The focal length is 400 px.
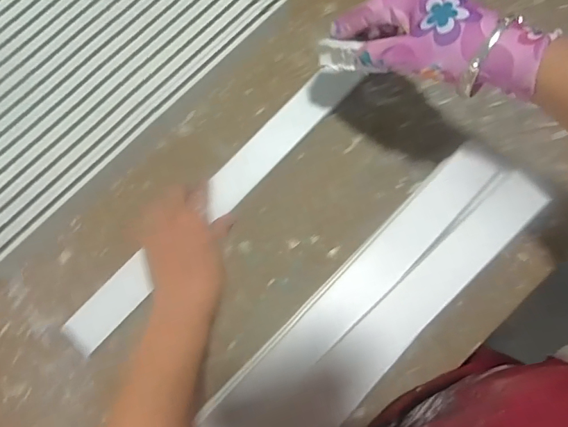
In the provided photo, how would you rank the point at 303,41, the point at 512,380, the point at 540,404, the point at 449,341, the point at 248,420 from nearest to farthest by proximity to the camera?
the point at 540,404 → the point at 512,380 → the point at 248,420 → the point at 449,341 → the point at 303,41

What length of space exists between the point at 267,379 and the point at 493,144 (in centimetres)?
36.2

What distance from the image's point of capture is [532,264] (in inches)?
16.72

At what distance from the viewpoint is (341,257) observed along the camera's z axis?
1.399ft

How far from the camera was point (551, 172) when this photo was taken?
0.441 m

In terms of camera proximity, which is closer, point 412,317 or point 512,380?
point 512,380

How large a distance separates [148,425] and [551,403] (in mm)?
247

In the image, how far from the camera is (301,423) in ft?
1.070

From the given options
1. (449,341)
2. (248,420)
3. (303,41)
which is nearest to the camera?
(248,420)

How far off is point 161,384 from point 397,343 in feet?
0.635

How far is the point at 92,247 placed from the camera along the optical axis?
1.403 ft

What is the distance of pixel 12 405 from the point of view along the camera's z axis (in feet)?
1.307

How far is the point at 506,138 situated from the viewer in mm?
455

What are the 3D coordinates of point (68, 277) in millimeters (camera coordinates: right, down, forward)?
(-227, 67, 421)

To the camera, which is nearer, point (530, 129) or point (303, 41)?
point (530, 129)

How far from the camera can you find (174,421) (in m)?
0.277

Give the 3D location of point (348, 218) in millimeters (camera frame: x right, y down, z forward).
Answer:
(71, 6, 435)

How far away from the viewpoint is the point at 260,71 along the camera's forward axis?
47.6cm

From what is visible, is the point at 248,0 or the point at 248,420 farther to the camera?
the point at 248,0

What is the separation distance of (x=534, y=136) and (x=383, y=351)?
292 mm

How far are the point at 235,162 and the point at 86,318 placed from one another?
0.219 metres

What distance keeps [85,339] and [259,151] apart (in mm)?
261

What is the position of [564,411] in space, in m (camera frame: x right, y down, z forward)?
(0.147, 0.104, 0.210)
